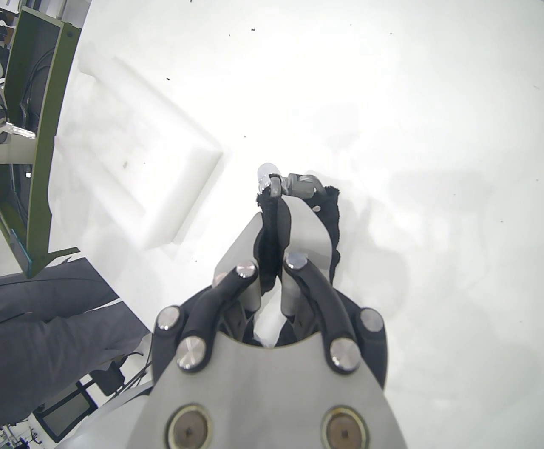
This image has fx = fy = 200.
Comparing point [357, 298] with point [462, 261], the nearer to the camera is point [462, 261].
The camera is separated from point [138, 25] by 26.3 cm.
From the viewpoint of this photo, point [146, 170] is 27.4 cm away.
The distance between the lens and point [298, 134] is 20.6 cm.
Point [298, 134] and point [138, 25] sit about 29.1 cm from each other.
